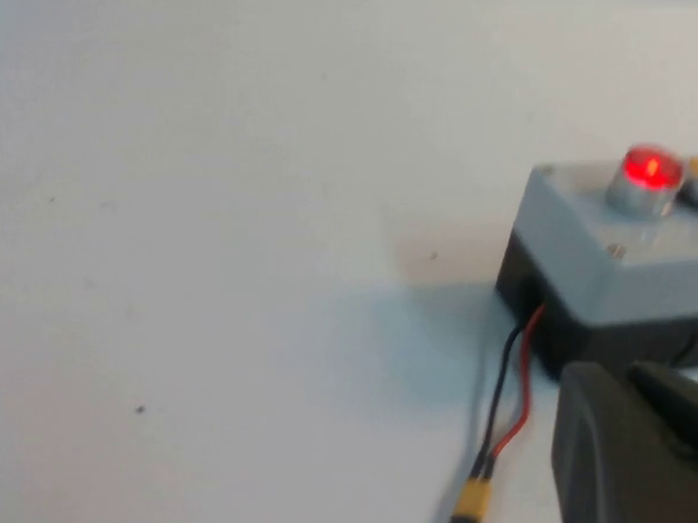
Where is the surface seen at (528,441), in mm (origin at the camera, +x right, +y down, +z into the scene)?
(76, 76, 300)

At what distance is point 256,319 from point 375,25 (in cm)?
44.6

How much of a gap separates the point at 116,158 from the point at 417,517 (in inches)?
11.73

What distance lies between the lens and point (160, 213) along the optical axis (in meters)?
0.405

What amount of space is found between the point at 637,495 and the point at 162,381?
0.253 meters

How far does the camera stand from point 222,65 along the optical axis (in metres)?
0.582

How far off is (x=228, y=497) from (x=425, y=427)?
0.089 metres

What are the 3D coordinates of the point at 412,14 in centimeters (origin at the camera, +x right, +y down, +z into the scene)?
(6.5, -25.4, 73.4)

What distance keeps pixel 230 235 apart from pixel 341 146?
0.447 ft

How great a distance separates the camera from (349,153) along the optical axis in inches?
19.39

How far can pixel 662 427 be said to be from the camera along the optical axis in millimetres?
93

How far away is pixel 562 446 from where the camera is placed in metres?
0.115

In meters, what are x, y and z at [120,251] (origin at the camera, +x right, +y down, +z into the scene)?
(-0.120, -0.005, 0.371)

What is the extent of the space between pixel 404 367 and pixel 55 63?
15.37 inches

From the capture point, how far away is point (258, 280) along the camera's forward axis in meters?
0.367

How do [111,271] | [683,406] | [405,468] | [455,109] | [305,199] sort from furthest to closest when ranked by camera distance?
[455,109]
[305,199]
[111,271]
[405,468]
[683,406]

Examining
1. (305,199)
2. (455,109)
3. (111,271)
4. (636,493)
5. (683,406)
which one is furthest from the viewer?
(455,109)

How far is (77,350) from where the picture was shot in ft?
1.017

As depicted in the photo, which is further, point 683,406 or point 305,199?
point 305,199

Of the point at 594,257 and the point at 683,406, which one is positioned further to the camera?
the point at 594,257

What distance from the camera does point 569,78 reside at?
0.624 m

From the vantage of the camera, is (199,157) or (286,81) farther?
(286,81)

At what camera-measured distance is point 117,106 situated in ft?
1.655
